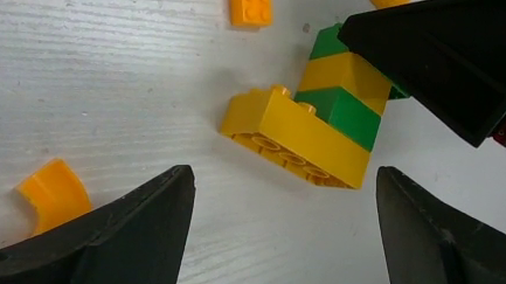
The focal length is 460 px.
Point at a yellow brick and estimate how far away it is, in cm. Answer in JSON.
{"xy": [346, 71], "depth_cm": 20.8}
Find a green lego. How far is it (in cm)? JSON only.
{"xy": [341, 110], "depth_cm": 20.4}
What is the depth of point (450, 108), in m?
0.189
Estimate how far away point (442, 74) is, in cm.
19.1
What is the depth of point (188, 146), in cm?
19.2
